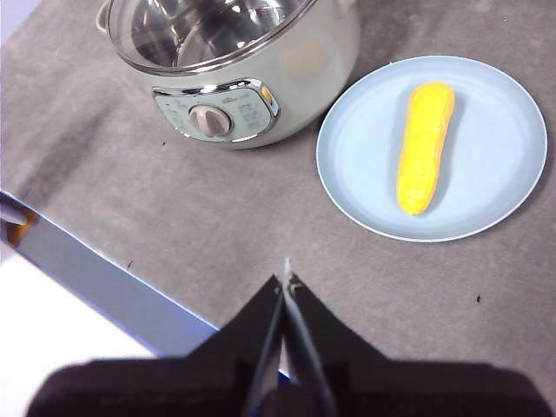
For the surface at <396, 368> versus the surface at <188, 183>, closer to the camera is the surface at <396, 368>.
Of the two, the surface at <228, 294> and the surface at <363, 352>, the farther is the surface at <228, 294>.
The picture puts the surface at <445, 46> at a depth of 429 mm.
